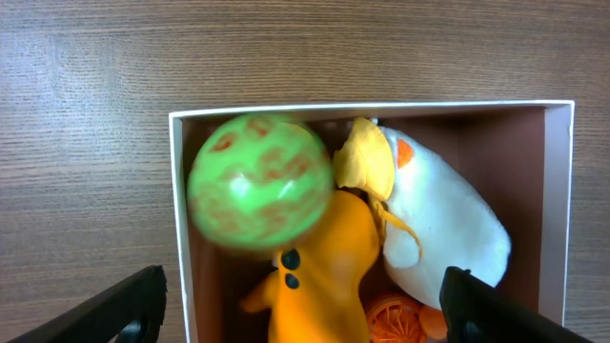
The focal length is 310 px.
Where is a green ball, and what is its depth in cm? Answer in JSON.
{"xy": [259, 189], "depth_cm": 13.6}
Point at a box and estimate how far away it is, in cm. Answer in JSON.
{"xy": [502, 139], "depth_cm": 19.2}
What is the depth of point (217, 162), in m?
0.137
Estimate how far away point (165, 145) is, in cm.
22.0
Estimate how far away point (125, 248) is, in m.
0.223
